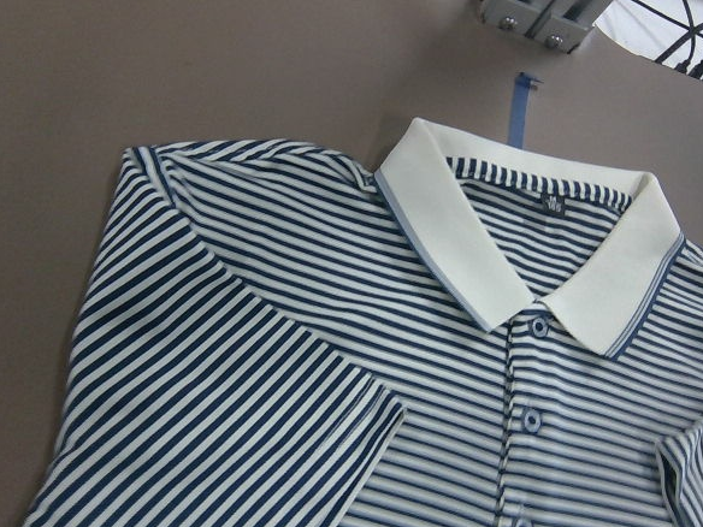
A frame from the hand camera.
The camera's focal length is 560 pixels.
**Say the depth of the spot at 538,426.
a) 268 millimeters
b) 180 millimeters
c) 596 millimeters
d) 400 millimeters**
a

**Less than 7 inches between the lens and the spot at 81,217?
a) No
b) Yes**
a

